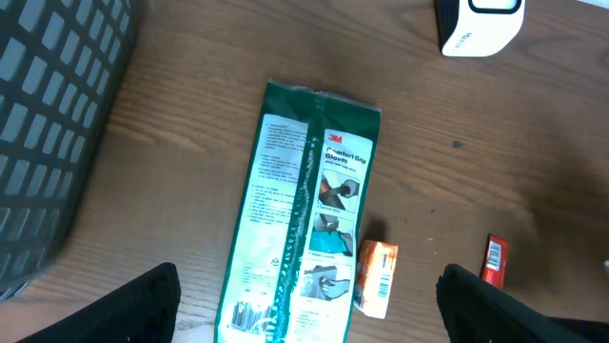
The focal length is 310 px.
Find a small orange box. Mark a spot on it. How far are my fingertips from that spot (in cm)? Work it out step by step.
Where the fingertips would meet: pixel (303, 281), depth ≈ 9.5 cm
Small orange box: pixel (377, 261), depth ≈ 32.1 cm
Ahead = object depth - fingertip depth = 32.1 - 9.5 = 22.6 cm
Right of the fingertips ≈ 7.4 cm
Down from the fingertips ≈ 5.9 cm
Straight-line distance = √(ahead² + right² + down²) = √(22.6² + 7.4² + 5.9²) = 24.5 cm
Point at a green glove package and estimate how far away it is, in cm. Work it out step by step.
Location: (286, 298)
Edge pixels: (240, 210), (358, 232)
Size in pixels = √((358 - 240)² + (232 - 210)²) = 120 px
Real size ≈ 12.8 cm
Distance from the camera = focal length · real size / size in pixels = 310 · 12.8 / 120 = 33.1 cm
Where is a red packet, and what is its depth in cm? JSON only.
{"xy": [498, 247], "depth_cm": 39.4}
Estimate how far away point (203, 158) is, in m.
0.364
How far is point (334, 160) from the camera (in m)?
0.338
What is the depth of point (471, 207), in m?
0.399
